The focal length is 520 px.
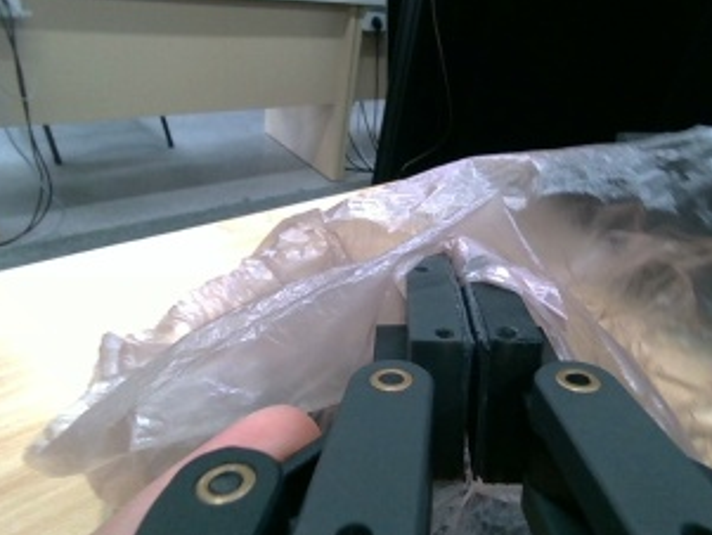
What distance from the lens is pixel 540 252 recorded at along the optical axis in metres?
0.126

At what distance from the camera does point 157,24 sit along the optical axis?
1.454 meters

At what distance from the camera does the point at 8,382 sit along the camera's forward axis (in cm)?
34.5

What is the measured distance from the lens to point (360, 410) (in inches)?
2.55

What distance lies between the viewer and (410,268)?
115 millimetres

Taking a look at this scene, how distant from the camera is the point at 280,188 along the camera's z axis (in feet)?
6.780

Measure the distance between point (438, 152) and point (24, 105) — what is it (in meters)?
1.121

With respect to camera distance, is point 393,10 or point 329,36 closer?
point 393,10

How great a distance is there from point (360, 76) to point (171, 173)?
2.663ft

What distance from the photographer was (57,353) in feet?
1.211

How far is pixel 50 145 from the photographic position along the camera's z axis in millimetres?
2016

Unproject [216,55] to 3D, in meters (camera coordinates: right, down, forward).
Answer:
(-0.417, -0.642, 1.599)

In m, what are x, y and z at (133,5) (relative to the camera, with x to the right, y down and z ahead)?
(-0.575, -0.683, 1.395)

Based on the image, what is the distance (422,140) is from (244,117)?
1326 mm

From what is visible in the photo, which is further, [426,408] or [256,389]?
[256,389]

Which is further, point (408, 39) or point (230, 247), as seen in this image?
point (408, 39)

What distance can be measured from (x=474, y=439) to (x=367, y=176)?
2187 millimetres

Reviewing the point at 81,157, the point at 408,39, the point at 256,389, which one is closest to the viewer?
the point at 256,389

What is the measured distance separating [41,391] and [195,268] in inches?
6.16

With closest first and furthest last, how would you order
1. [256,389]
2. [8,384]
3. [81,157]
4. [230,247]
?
[256,389] < [8,384] < [230,247] < [81,157]

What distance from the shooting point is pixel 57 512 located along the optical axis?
0.921 ft

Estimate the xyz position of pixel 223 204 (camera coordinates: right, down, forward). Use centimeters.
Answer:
(-46.8, -22.5, 190.1)

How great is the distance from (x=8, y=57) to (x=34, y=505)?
1345 mm
